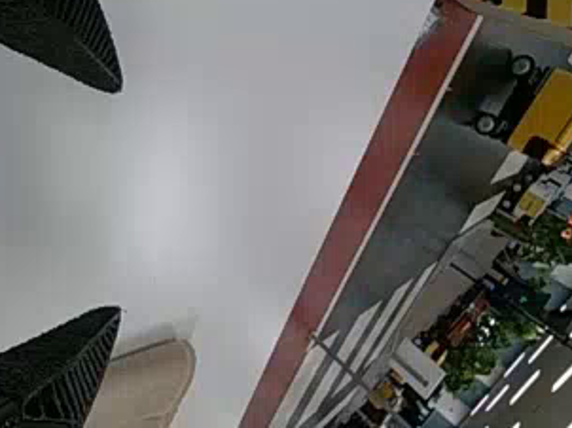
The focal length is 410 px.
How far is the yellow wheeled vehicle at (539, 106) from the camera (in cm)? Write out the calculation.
Actual size ≈ 71.6 cm
Opposite edges: (518, 150), (558, 68)
Size in the image = sqrt((558 - 518)^2 + (150 - 68)^2) = 91 px
Distance = focal length * actual size / size in the image = 410 * 71.6 / 91 = 322.6 cm
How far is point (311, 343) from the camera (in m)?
3.697
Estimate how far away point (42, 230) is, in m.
0.252
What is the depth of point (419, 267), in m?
5.121
